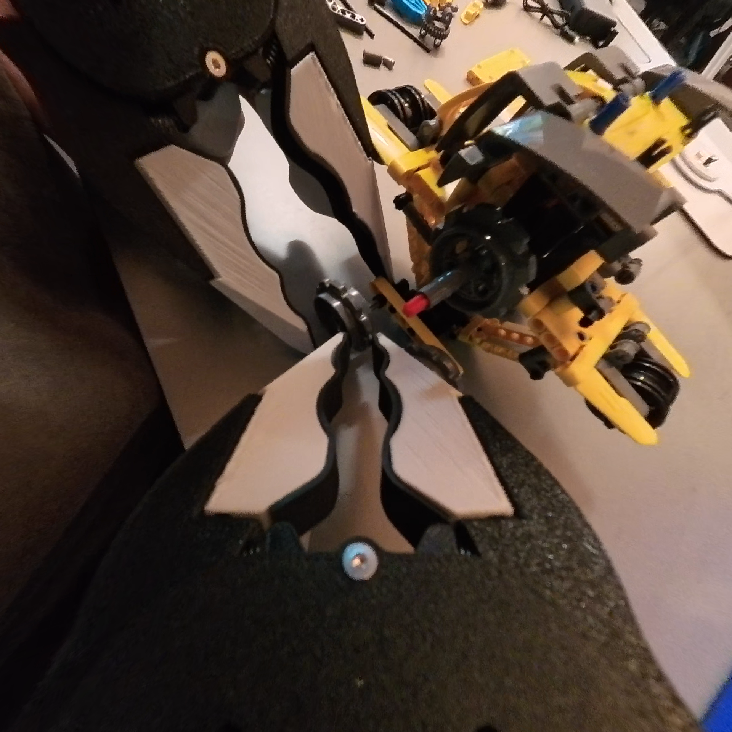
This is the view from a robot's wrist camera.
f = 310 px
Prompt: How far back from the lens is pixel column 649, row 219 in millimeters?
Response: approx. 68 millimetres

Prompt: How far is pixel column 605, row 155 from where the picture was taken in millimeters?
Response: approx. 74 millimetres

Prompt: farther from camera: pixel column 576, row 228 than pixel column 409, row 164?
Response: no

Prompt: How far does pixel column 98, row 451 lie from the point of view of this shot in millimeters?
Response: approx. 117 millimetres

